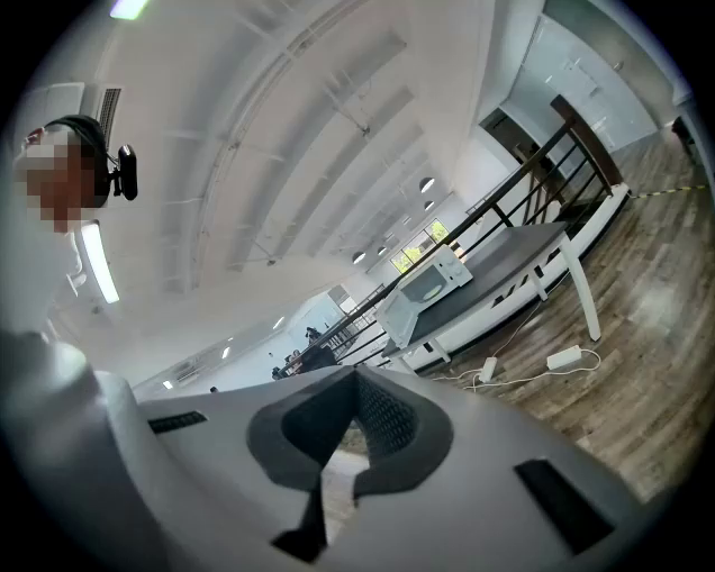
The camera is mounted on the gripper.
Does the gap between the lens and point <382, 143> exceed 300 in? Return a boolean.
false
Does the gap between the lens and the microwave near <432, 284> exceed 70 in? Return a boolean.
false
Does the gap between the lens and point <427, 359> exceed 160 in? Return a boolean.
false
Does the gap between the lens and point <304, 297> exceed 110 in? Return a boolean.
true
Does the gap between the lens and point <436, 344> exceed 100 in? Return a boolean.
false
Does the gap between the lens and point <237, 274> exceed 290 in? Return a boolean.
false
